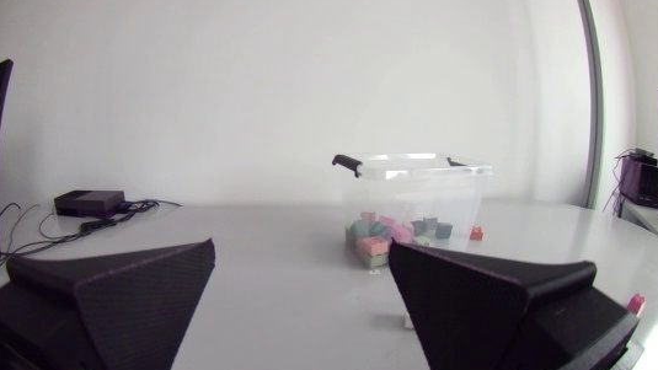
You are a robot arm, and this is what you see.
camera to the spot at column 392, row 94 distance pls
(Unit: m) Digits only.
0.781
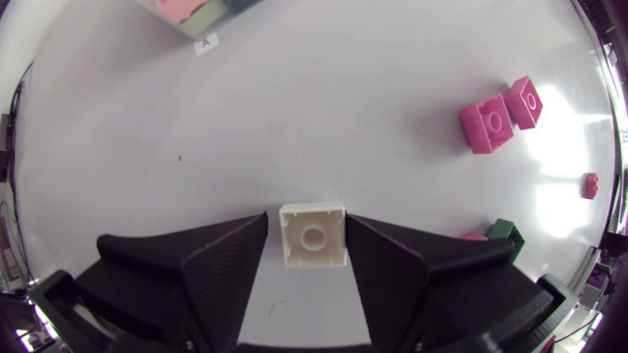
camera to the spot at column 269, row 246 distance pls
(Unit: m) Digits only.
0.127
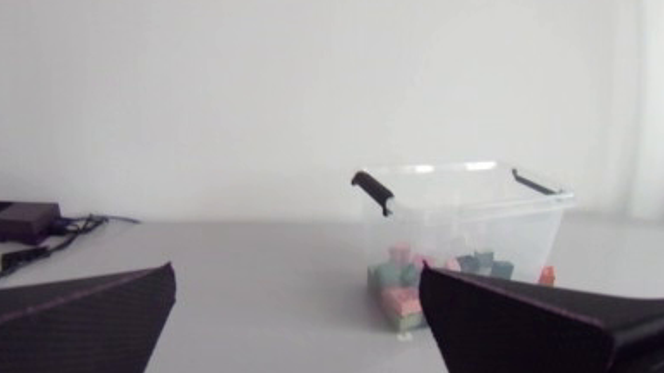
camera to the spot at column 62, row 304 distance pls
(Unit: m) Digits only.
0.057
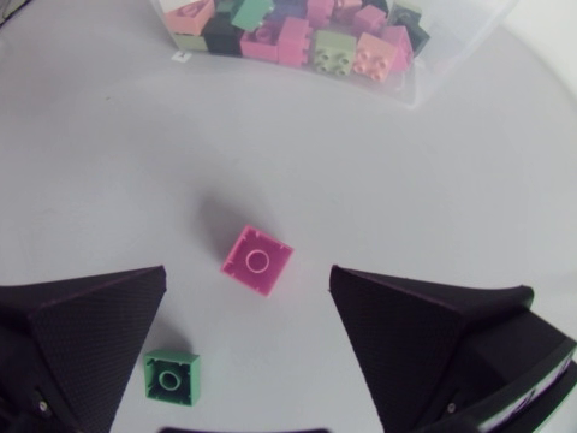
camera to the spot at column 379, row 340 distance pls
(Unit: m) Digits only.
0.080
